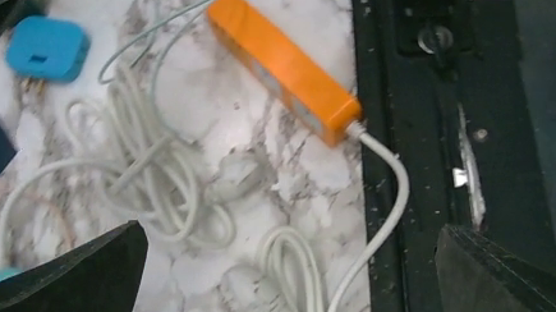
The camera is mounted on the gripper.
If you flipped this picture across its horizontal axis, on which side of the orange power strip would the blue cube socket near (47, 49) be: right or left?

Left

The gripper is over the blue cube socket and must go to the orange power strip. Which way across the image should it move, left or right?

Right

